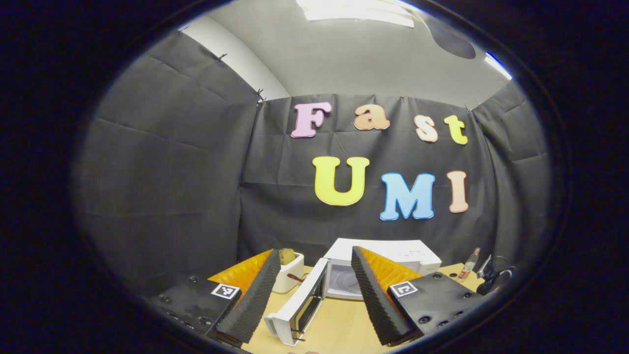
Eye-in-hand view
Q1. From where the camera stands, is the spot at pixel column 398, row 166 or the spot at pixel column 206, row 158 closer?
A1. The spot at pixel column 206, row 158

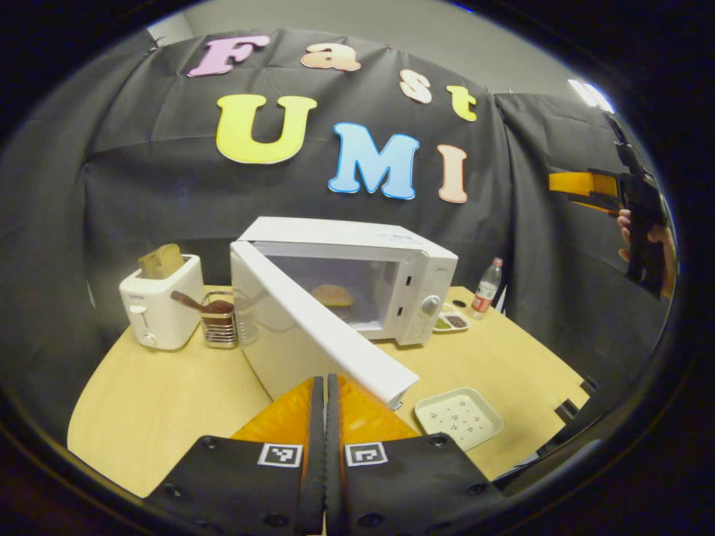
Q2. From where the camera stands, is the spot at pixel column 240, row 205 or the spot at pixel column 399, row 316 closer?
A2. The spot at pixel column 399, row 316

